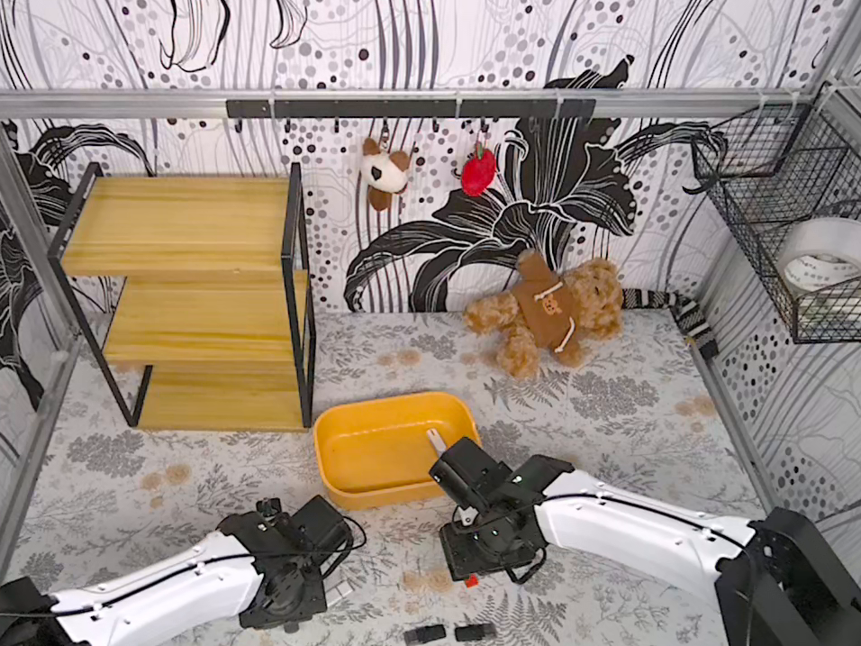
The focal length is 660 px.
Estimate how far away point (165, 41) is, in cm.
88.7
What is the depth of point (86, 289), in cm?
122.8
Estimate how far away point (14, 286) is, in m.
1.089
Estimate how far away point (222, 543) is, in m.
0.591
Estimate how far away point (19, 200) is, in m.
1.040
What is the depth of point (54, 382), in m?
1.207
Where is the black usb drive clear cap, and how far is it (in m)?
(416, 636), 0.860 m
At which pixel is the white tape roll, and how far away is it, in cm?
(831, 250), 74.1 cm
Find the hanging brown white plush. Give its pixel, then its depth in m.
(385, 174), 0.962 m
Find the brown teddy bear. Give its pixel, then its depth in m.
(551, 312), 1.133 m
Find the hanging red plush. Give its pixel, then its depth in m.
(479, 171), 0.963 m
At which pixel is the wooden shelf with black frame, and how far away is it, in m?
(215, 271), 0.807 m
